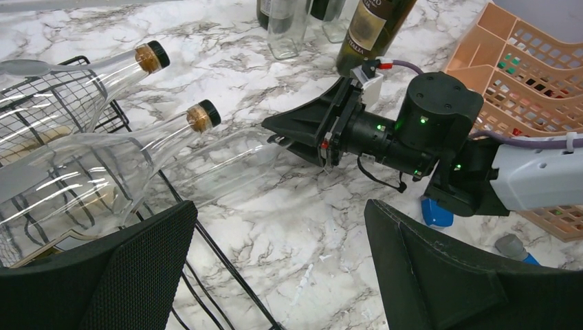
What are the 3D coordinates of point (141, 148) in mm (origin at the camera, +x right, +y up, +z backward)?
(-141, 18, -273)

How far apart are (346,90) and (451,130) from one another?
5.18 inches

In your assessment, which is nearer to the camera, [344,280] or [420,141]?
[420,141]

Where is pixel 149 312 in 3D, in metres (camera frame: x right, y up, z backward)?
(-0.049, -0.049, -0.100)

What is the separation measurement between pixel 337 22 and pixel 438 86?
39.3 cm

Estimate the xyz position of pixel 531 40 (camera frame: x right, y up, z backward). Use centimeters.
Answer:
(46.5, 24.9, -57.5)

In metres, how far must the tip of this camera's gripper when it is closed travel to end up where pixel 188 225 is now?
0.044

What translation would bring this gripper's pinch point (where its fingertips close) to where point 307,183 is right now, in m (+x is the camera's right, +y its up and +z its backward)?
(0.028, -0.005, -0.313)

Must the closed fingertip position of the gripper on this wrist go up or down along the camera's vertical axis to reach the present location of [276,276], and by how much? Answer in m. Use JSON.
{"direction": "down", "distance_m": 0.128}

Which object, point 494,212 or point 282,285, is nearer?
point 494,212

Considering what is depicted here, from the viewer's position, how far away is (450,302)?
0.239 feet

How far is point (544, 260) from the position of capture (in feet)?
1.569

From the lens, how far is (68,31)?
19.64 inches

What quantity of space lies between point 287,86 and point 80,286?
49.2 centimetres

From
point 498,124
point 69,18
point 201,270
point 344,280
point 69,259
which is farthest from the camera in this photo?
point 69,18

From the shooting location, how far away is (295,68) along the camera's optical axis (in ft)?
1.790

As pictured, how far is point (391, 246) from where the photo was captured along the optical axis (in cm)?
11.4

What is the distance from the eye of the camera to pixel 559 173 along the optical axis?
252 millimetres

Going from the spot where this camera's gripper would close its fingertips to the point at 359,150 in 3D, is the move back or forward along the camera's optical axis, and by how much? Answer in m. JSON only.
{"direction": "forward", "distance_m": 0.216}

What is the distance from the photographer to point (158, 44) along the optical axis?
0.312 m

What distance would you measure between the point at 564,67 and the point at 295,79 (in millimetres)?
527

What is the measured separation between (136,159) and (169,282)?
0.193 m

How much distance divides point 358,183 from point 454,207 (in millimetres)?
169

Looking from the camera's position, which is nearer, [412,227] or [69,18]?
[412,227]

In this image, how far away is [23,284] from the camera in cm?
5.3

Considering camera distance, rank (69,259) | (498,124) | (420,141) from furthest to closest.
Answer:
(498,124), (420,141), (69,259)

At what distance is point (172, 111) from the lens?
472 millimetres
